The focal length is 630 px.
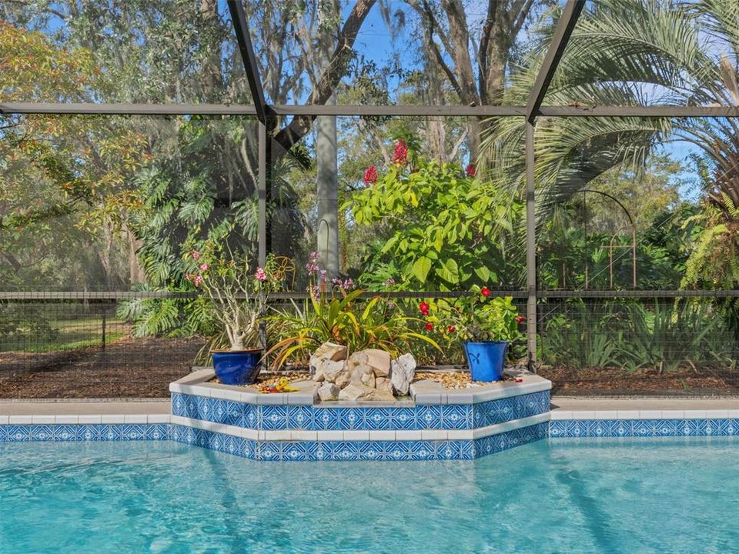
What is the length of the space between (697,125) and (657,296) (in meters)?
1.71

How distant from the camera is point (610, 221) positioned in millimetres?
9438

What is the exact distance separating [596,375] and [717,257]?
147cm

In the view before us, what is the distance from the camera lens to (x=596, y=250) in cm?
778

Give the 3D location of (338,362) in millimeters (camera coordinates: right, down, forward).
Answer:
(-233, 634, 4730)

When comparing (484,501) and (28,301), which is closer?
(484,501)

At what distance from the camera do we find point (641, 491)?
11.7 ft

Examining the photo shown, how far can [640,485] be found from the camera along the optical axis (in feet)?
12.0

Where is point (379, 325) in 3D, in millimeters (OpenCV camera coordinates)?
(79, 400, 5195)

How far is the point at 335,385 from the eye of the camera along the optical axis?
14.9 feet

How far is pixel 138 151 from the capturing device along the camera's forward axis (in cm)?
861

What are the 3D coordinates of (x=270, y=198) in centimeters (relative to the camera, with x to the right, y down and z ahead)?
(-114, -91, 734)

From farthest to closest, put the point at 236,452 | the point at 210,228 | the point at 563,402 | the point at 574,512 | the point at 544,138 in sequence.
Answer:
the point at 210,228 → the point at 544,138 → the point at 563,402 → the point at 236,452 → the point at 574,512

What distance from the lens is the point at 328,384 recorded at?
447cm

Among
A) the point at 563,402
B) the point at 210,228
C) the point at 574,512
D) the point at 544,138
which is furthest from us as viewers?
the point at 210,228

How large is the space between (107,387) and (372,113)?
3.36 metres

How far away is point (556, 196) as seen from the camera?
6.63 m

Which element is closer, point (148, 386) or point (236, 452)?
point (236, 452)

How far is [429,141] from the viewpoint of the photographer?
11.9m

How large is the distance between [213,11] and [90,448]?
21.7ft

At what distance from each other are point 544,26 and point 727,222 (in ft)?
15.5

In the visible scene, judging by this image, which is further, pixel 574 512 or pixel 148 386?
pixel 148 386

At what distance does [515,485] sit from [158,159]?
6.33 metres
